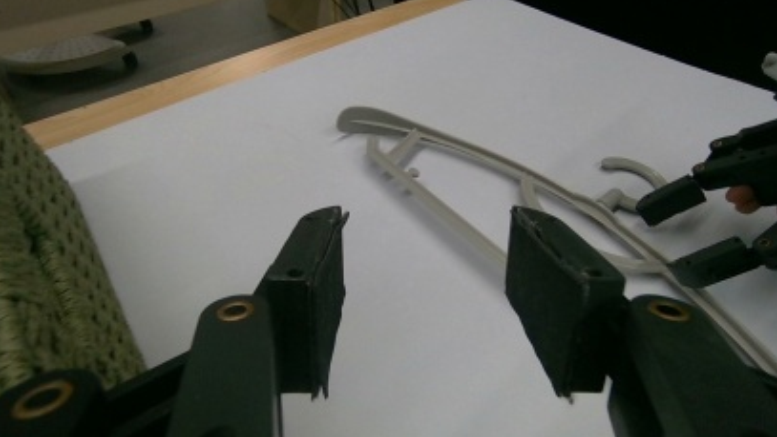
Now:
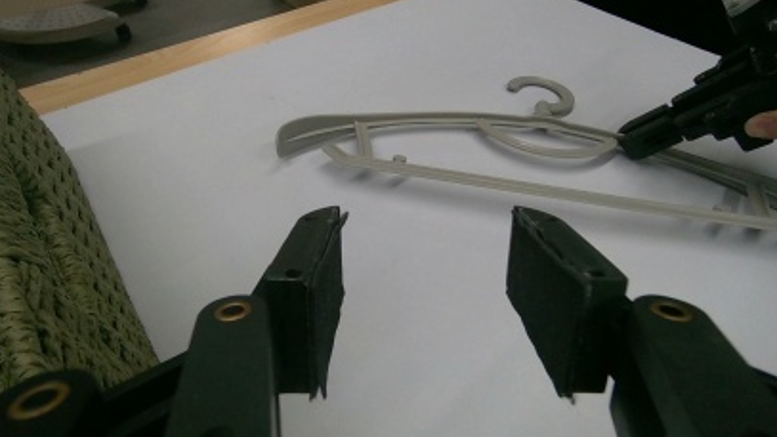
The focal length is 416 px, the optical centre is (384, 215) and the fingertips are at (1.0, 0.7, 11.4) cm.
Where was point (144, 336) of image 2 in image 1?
[141, 365]
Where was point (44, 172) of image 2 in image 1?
[47, 208]
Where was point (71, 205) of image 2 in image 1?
[73, 238]
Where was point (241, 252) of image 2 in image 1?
[238, 277]
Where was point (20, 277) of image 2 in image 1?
[18, 317]
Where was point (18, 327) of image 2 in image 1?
[15, 365]
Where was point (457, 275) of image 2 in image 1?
[459, 286]
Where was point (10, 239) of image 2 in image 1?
[11, 280]
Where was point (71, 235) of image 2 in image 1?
[72, 269]
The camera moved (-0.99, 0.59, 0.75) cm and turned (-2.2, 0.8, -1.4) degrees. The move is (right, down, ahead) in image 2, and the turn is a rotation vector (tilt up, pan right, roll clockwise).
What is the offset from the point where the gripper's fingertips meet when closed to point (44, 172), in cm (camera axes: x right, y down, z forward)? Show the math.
Match in image 1: (47, 208)
Lens distortion: small, but the shift is too small to rely on once the turn is undone
Estimated depth ≈ 22.3 cm
Right of the camera ≈ -18.4 cm
Down from the camera ≈ -2.3 cm
Offset = (right, down, depth) − fingertips = (-18.4, -2.3, 22.3) − (1.0, 0.7, 11.4) = (-19.4, -3.0, 10.9) cm
Is that point where the fingertips would close? no
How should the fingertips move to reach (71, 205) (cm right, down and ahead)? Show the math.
Match in image 1: (73, 238)
Lens distortion: small
Without the rotation = (73, 238) rotated by (2.2, -0.8, 1.4) degrees = (64, 214)
Disparity in y = 214 − 205 = 9 px, too small to triangulate
Estimated depth ≈ 23.9 cm
Right of the camera ≈ -18.2 cm
Down from the camera ≈ -0.6 cm
Offset = (right, down, depth) − fingertips = (-18.2, -0.6, 23.9) − (1.0, 0.7, 11.4) = (-19.2, -1.3, 12.5) cm
Is that point where the fingertips would close? no
